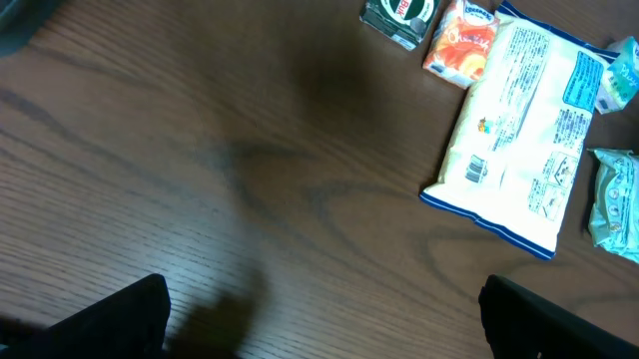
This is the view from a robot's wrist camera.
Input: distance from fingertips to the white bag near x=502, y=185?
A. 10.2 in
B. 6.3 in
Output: A
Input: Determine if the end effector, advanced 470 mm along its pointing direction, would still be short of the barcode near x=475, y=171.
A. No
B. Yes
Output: A
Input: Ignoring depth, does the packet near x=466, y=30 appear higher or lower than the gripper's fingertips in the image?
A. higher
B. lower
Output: A
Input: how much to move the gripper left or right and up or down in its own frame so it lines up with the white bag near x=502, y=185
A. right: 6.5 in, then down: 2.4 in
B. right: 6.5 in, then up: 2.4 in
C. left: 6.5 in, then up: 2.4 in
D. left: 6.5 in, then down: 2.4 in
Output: A
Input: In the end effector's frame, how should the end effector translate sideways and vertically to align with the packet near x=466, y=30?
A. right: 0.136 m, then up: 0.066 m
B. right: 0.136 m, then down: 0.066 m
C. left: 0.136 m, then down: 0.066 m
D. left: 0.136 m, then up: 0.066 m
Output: A
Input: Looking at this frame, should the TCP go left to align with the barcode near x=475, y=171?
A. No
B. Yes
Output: A
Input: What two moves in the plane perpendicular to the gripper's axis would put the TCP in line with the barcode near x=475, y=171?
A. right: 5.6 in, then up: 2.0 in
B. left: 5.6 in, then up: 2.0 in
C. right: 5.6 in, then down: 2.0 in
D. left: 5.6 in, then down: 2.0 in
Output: C
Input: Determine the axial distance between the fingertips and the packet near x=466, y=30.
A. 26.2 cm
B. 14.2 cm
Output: A
